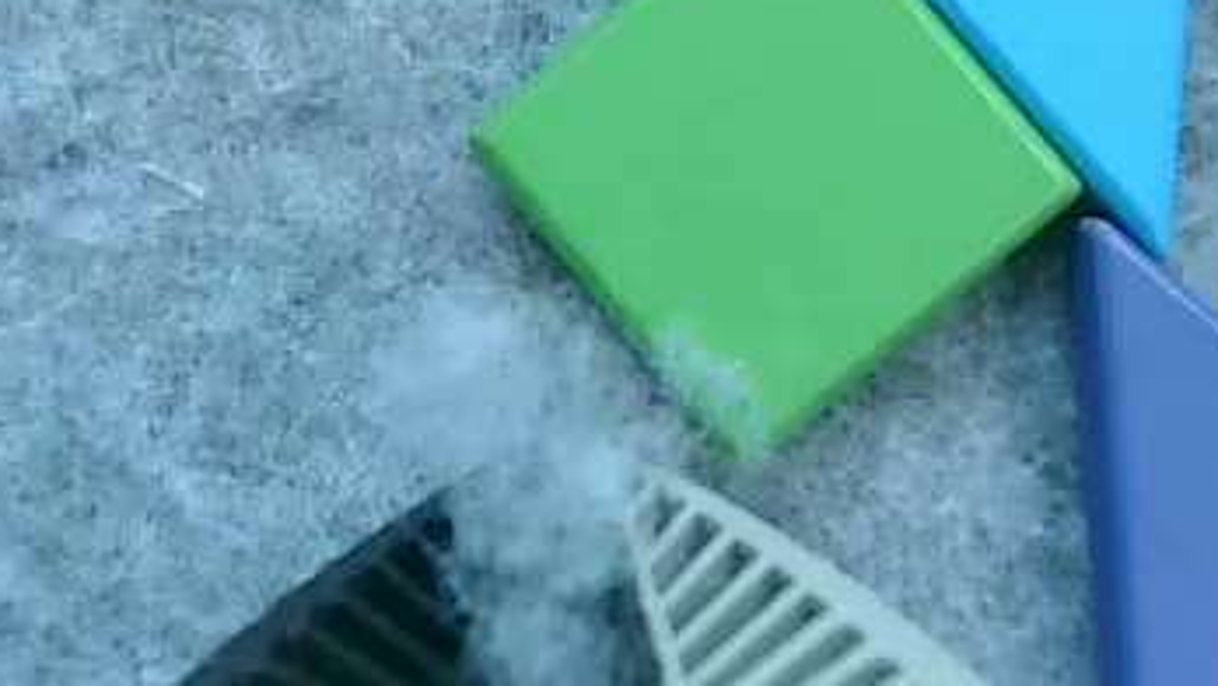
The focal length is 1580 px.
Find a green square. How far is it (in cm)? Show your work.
Pixel: (771, 159)
Edge pixels: (606, 305), (940, 22)
Apparent size = √((940 - 606)² + (305 - 22)²) = 438 px
Real size ≈ 3.4 cm
Distance = focal length · real size / apparent size = 1580 · 3.4 / 438 = 12.3 cm
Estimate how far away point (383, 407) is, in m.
0.132
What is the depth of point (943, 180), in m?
0.120
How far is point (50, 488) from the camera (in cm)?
13.4
